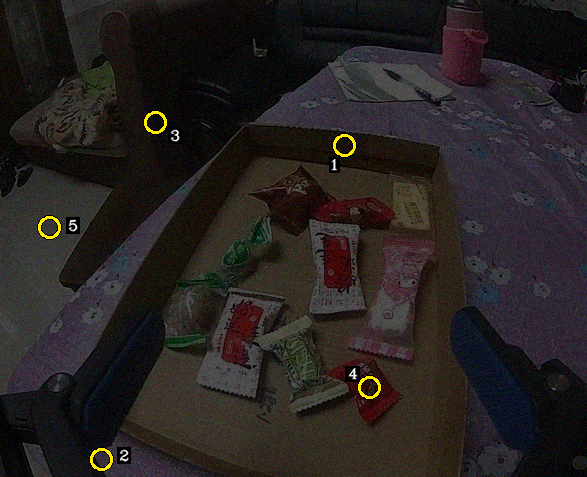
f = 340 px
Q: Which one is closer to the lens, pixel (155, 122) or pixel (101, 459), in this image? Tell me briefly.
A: That's pixel (101, 459).
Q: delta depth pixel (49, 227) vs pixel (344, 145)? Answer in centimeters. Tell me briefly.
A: 122.8 cm more distance.
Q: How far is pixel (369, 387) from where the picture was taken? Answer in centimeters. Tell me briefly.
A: Around 17.2 cm.
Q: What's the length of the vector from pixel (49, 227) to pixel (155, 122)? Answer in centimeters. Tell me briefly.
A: Approximately 96.5 cm.
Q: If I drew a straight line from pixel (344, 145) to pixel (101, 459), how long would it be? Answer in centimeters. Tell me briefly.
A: ~33.5 cm
